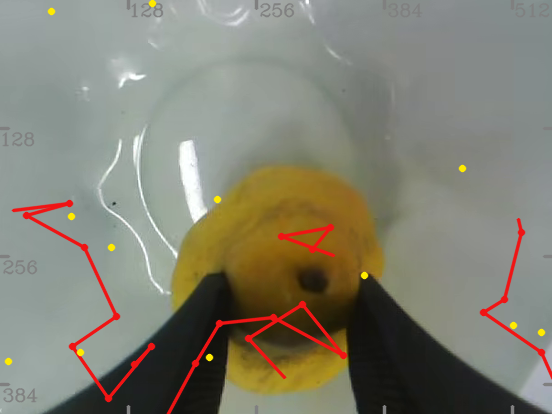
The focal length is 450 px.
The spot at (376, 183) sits 18.1 centimetres from the camera.
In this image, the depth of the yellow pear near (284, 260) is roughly 10.0 centimetres.
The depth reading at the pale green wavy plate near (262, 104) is 18.0 centimetres.
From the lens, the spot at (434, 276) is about 18.4 centimetres away.
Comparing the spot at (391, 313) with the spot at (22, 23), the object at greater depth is the spot at (22, 23).
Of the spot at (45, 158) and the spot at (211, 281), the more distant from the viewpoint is the spot at (45, 158).
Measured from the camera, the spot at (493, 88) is 16.0 centimetres away.
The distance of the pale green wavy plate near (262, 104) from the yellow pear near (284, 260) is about 9.6 centimetres.
